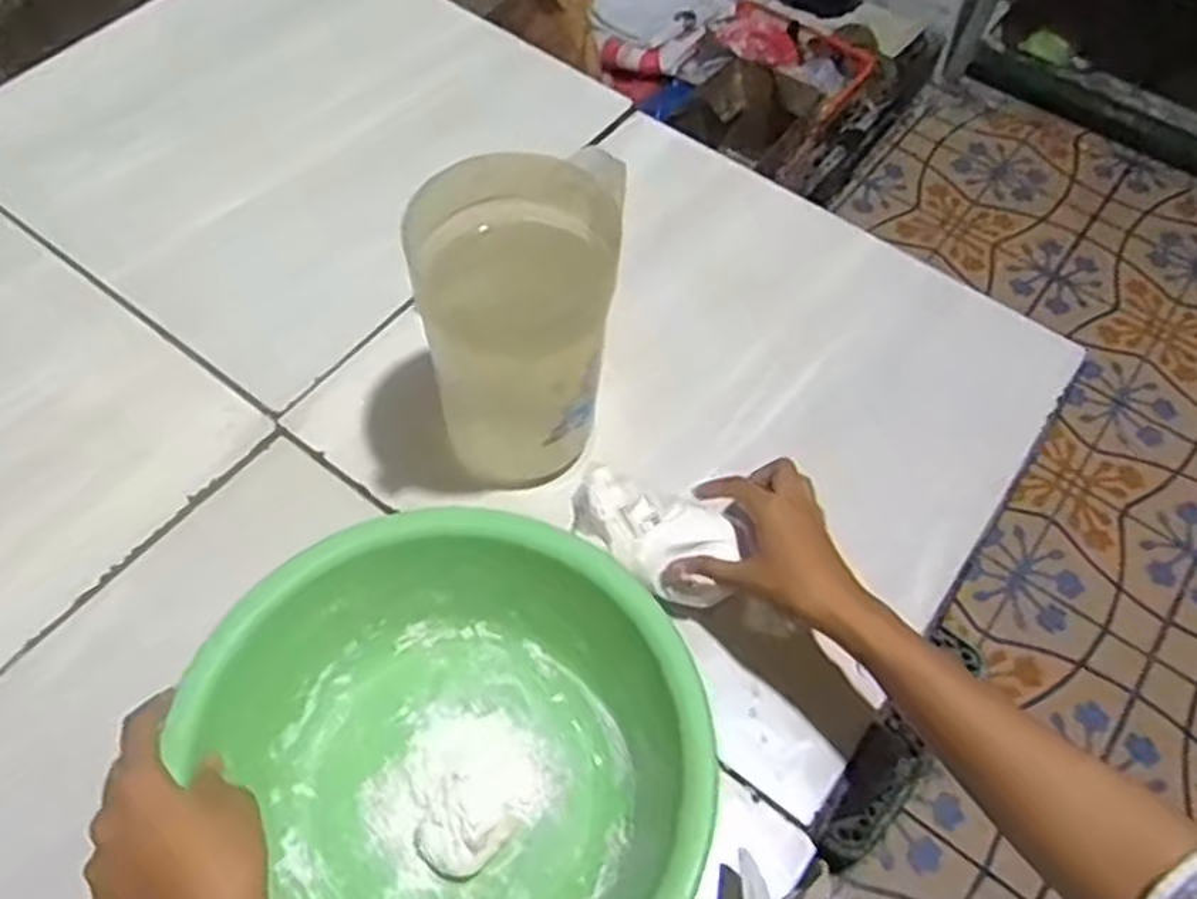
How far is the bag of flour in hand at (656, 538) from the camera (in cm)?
62.7
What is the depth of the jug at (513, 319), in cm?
63.4
